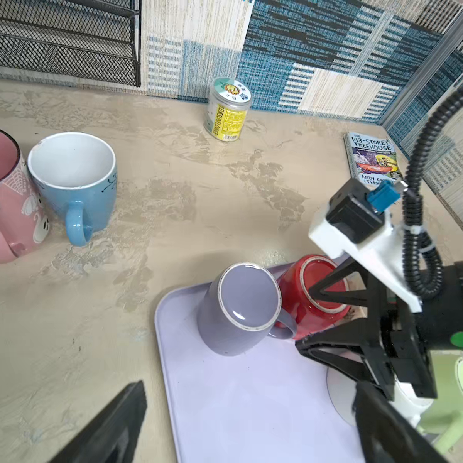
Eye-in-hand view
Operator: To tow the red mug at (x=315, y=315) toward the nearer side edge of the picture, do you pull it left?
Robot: no
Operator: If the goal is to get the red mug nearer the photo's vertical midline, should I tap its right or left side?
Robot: right
